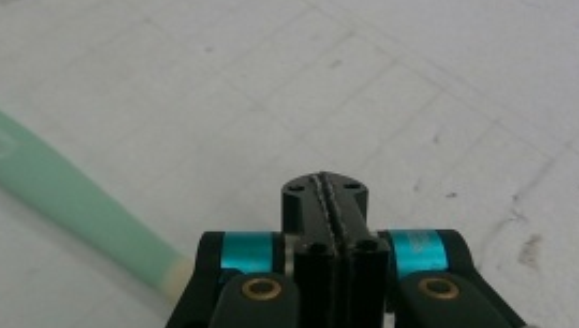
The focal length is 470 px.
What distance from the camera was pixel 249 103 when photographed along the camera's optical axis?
155 millimetres

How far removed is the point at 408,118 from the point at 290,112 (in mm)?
38

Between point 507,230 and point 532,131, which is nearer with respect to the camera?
point 507,230

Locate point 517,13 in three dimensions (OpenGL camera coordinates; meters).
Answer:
(0.087, 0.057, -0.185)

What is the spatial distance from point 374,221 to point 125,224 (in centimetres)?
7.0

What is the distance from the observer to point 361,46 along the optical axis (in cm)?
17.2

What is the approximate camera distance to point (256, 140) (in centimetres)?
14.7

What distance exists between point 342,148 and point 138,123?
65 millimetres

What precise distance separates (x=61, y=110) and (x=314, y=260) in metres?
0.115

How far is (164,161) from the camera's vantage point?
14.1cm

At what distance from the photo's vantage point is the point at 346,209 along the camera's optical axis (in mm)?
88

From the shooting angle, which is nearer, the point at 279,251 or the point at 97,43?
the point at 279,251

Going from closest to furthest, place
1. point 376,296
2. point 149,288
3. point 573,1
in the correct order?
point 376,296 < point 149,288 < point 573,1

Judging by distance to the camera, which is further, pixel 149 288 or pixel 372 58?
pixel 372 58

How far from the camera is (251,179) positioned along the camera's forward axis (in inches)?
5.47

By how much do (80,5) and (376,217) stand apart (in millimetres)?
139

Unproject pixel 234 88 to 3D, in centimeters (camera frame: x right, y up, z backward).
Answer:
(-1.9, 2.5, -15.9)

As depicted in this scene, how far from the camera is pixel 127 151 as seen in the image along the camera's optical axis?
0.469 feet

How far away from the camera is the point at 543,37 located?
0.178 metres

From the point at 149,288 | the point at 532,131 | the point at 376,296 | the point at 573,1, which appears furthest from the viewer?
the point at 573,1

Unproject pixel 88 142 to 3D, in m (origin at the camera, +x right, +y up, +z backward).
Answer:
(-0.063, 0.007, -0.145)

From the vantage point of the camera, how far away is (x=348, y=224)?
0.275 feet
